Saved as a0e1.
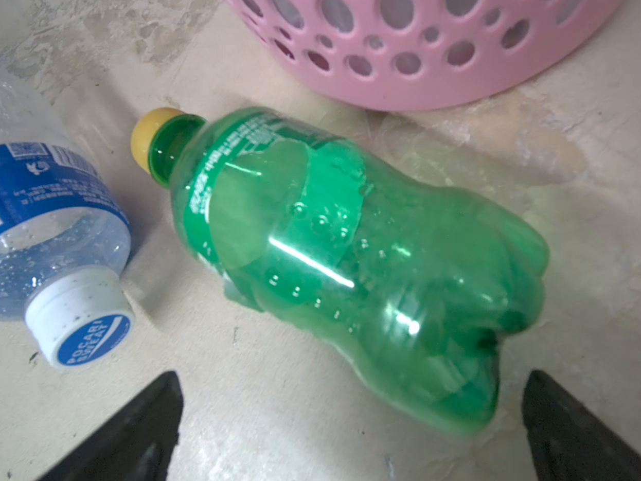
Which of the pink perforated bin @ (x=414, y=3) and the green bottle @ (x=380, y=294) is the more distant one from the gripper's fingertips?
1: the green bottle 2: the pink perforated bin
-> 2
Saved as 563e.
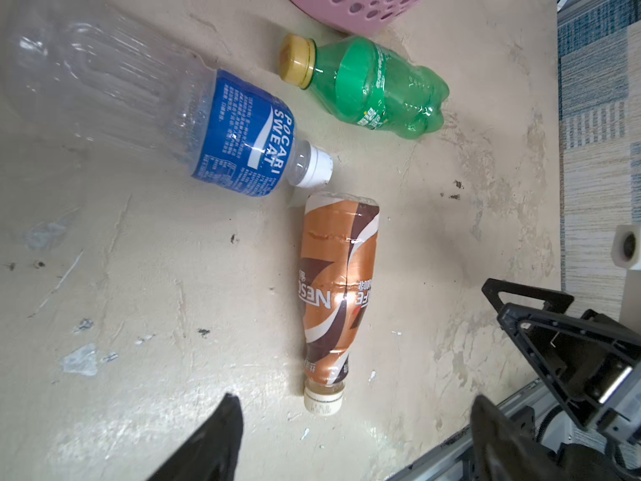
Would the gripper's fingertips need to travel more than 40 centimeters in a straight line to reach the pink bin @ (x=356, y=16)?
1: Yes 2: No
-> 2
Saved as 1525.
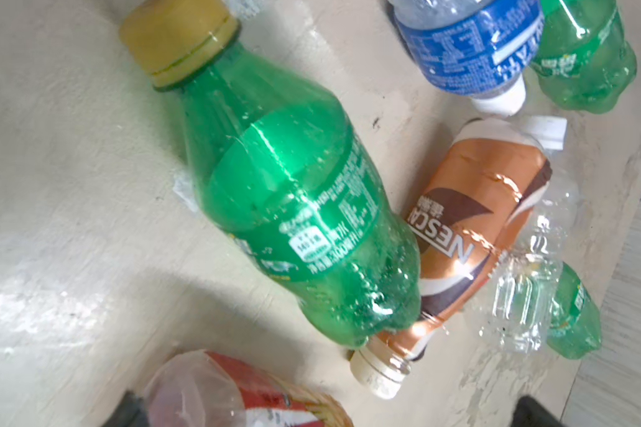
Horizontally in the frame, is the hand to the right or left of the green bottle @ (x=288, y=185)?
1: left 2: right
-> 2
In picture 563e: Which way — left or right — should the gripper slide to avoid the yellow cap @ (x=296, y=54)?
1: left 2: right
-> 2
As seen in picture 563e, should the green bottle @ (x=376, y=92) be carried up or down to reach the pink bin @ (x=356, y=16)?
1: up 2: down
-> 1
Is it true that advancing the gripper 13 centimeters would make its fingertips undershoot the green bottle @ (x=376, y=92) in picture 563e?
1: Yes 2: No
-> 1
